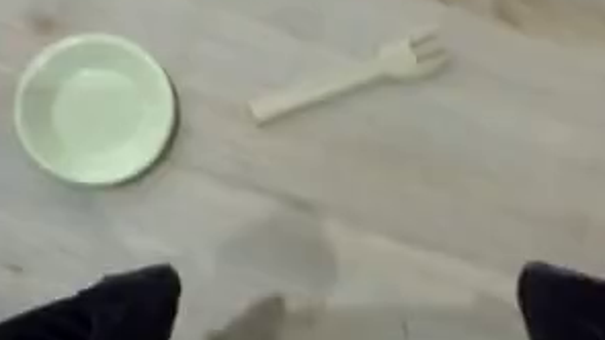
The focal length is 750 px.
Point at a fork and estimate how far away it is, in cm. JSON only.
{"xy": [349, 80], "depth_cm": 40.4}
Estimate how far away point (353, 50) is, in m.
0.411
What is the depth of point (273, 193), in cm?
39.8
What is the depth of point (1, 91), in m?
0.392
